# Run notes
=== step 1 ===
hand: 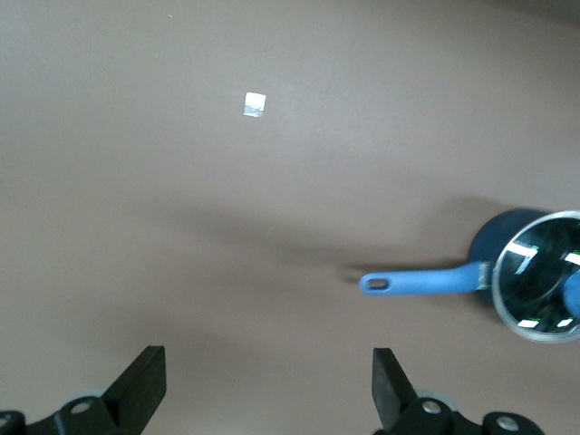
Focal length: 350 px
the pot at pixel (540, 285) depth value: 17.8 inches
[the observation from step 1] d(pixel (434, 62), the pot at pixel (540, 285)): 12.9 inches
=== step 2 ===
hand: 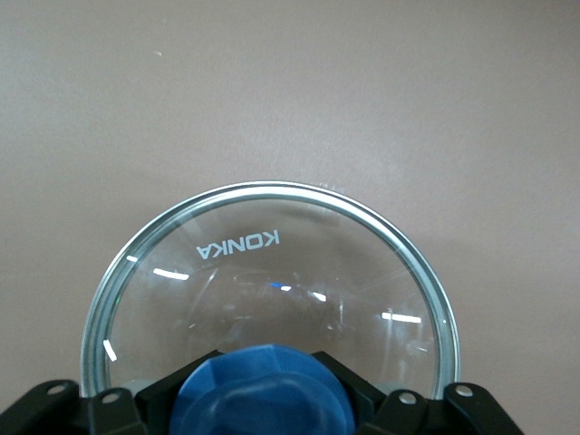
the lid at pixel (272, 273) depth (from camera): 7.7 inches
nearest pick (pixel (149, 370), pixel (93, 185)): Pixel (149, 370)
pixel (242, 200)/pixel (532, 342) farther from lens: Pixel (532, 342)
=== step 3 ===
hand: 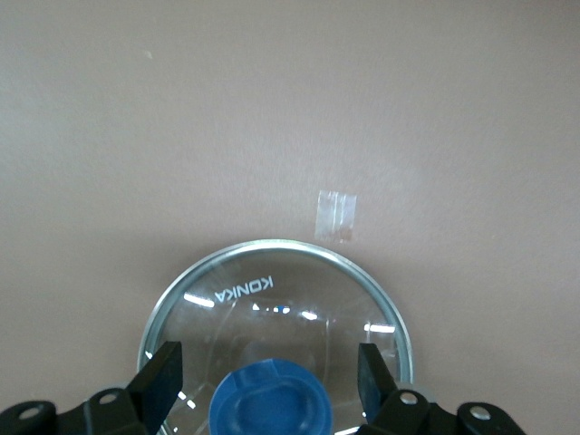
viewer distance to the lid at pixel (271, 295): 8.7 inches
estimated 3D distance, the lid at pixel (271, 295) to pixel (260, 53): 6.0 inches
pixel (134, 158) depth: 8.8 inches
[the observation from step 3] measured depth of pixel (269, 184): 8.8 inches
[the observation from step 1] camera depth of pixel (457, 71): 18.8 inches
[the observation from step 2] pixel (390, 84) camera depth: 9.7 inches
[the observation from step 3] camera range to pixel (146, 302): 8.8 inches
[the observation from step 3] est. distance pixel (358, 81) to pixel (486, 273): 5.8 inches
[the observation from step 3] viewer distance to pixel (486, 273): 8.7 inches
